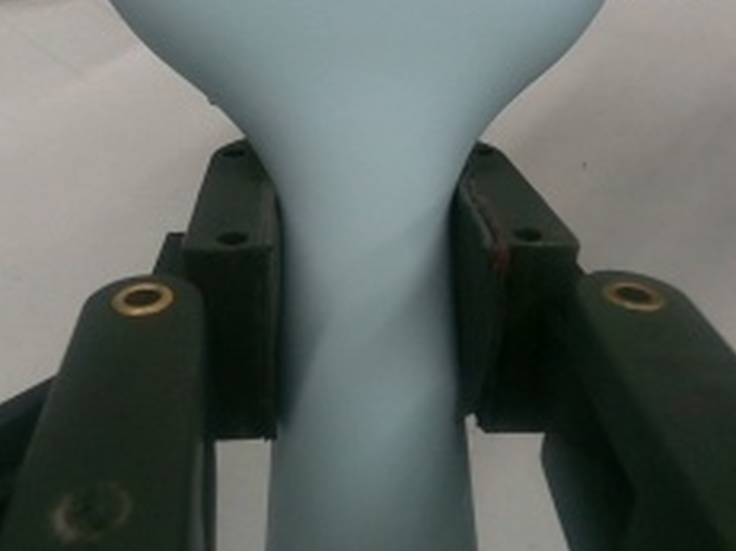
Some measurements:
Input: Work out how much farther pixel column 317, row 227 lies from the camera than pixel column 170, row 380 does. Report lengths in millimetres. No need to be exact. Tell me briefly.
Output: Estimated 28 millimetres.
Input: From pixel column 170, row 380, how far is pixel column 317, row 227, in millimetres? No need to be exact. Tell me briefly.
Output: roughly 34 millimetres
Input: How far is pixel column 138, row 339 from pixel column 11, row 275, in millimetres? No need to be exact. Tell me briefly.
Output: Close to 139 millimetres.
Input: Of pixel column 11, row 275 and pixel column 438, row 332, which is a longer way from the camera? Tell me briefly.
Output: That would be pixel column 11, row 275.
